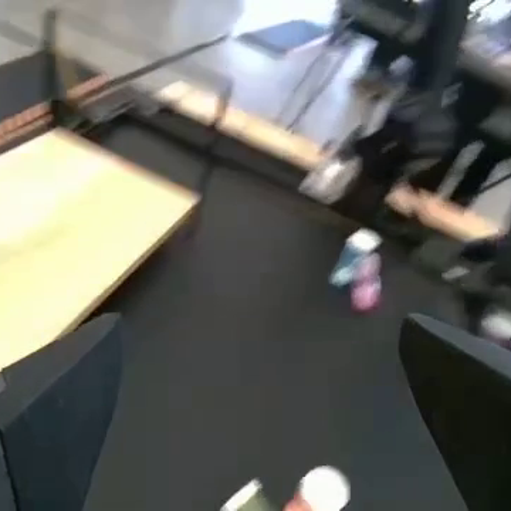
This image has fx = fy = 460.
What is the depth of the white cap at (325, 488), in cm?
29.7
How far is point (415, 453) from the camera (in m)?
0.387
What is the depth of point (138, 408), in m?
0.357
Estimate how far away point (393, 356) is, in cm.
46.3
